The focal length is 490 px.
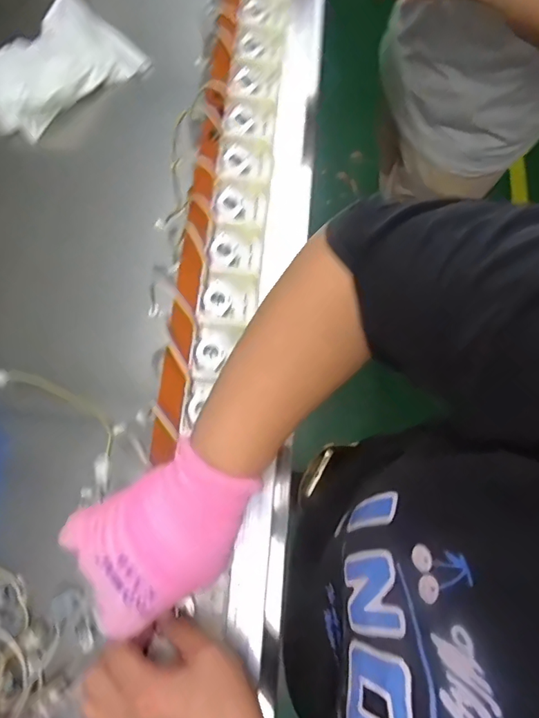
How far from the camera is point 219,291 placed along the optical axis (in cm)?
44.3

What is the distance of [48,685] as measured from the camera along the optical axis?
17.77 inches

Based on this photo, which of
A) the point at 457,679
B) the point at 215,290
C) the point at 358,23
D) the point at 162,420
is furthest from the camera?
the point at 358,23

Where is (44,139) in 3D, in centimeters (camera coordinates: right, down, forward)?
(-30.9, -30.2, 67.9)

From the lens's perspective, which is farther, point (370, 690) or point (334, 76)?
point (334, 76)

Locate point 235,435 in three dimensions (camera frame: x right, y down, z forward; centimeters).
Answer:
(-1.9, 4.4, 28.5)

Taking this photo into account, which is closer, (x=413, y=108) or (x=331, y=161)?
(x=413, y=108)

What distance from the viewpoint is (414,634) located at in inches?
9.09

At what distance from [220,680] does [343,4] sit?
153.4cm

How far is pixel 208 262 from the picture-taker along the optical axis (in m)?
0.440

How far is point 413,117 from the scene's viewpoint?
0.813 m

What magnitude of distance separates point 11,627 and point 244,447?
367 millimetres

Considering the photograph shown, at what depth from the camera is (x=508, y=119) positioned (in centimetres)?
72.1

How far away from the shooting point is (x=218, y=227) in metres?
0.461

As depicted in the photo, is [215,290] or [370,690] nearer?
[370,690]

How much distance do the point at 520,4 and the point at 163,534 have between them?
1.962 feet

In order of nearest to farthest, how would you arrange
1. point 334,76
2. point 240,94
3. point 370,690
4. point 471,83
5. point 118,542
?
point 370,690 → point 118,542 → point 240,94 → point 471,83 → point 334,76

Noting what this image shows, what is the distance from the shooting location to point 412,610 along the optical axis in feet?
0.766

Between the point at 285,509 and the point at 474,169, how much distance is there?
0.657m

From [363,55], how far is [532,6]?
3.479 ft

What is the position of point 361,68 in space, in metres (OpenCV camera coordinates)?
(0.271, -0.856, 1.454)

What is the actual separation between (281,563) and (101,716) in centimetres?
21.9

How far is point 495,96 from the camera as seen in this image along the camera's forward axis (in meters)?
0.701
